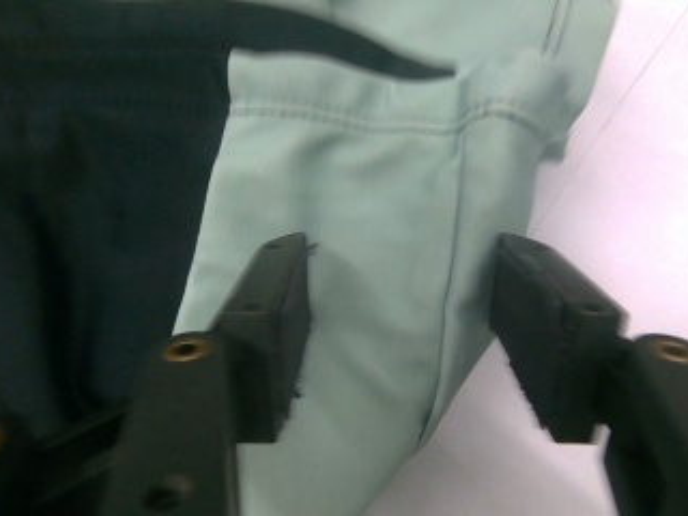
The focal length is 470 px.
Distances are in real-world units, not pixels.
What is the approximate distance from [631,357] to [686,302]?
0.360 ft

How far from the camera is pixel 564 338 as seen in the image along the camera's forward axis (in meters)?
0.071

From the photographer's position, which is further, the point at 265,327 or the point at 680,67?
the point at 680,67

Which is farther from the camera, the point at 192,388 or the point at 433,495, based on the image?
the point at 433,495

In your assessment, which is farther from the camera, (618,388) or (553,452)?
(553,452)

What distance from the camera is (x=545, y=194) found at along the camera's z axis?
0.569ft

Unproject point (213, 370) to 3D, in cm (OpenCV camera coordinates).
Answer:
(-1.8, 1.6, 6.8)

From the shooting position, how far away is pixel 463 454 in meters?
0.137

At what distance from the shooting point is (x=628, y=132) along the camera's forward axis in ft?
0.599

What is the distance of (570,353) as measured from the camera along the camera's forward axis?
70 millimetres

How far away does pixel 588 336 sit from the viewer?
0.228 feet

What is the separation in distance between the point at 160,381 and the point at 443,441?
97 mm

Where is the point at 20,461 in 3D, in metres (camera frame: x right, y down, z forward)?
(-0.039, 0.025, 0.058)

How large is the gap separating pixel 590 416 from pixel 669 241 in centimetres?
11.9

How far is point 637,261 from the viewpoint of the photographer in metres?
0.158

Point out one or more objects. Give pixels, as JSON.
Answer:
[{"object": "garment", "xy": [373, 194]}]

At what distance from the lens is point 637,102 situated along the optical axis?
189mm

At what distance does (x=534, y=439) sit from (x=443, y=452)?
0.091ft
